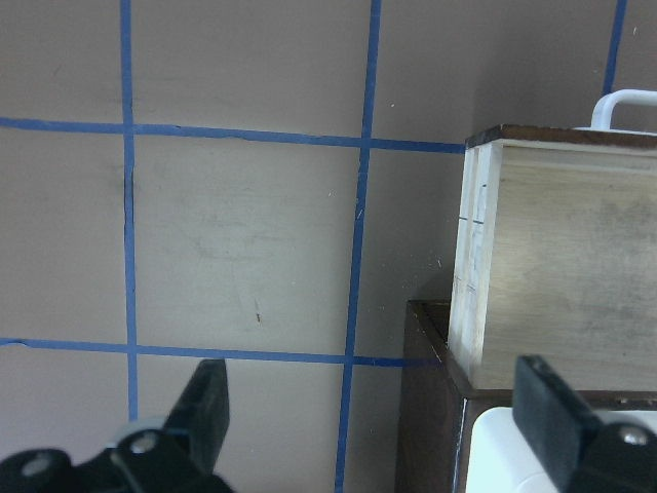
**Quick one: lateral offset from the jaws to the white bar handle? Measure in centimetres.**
19.4 cm to the right

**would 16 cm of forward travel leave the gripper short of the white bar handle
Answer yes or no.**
yes

